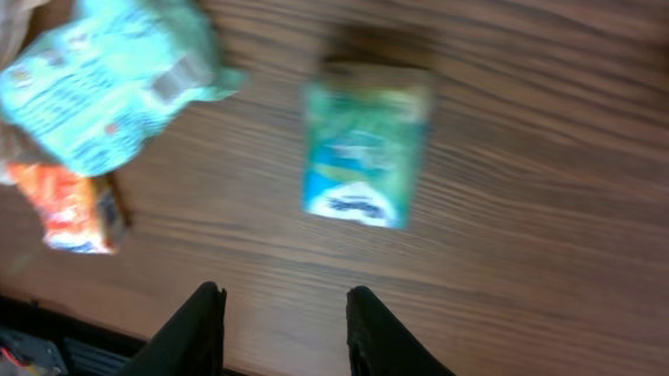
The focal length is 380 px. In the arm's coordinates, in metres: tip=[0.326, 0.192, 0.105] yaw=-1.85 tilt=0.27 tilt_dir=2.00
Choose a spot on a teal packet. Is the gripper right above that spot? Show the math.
Teal packet: pixel (369, 100)
Spot straight below the gripper: (335, 143)
Error right in the picture ~ 0.012 m
Error up in the picture ~ 0.020 m
Picture right, in the arm's axes = (cos(yaw), sin(yaw)) = (cos(-1.85), sin(-1.85)) = (-0.276, -0.961)
Picture up, in the arm's axes = (-sin(yaw), cos(yaw)) = (0.961, -0.276)
Move = error right * picture right + error up * picture up = 0.012 * (-0.276, -0.961) + 0.020 * (0.961, -0.276) = (0.016, -0.017) m
New position = tip + move = (0.326, 0.192) + (0.016, -0.017) = (0.342, 0.175) m
Distance to move = sqrt(0.016**2 + (-0.017)**2) = 0.023 m
Lined up (within 0.02 m)? 0.023 >= 0.02, so no
